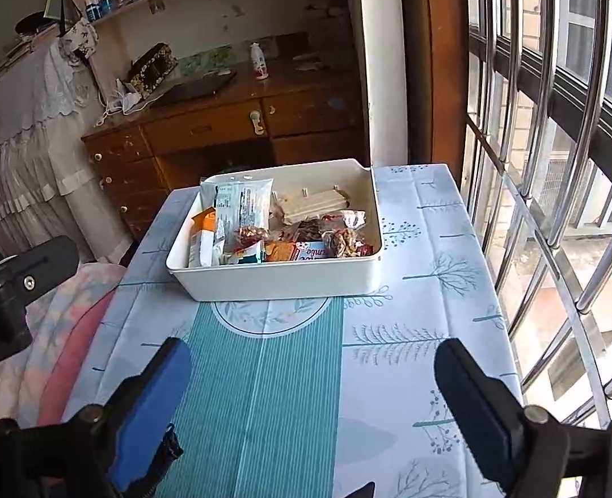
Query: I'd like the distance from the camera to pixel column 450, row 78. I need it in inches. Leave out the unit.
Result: 26.8
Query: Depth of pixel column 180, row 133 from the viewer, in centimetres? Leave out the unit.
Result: 117.6
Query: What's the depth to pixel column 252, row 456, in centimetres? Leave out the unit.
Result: 34.1
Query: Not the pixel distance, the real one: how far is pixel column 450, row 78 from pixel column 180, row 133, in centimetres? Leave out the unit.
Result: 94.2
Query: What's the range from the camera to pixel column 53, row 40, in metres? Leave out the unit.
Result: 1.022
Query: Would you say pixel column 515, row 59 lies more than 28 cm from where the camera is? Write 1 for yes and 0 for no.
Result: 1
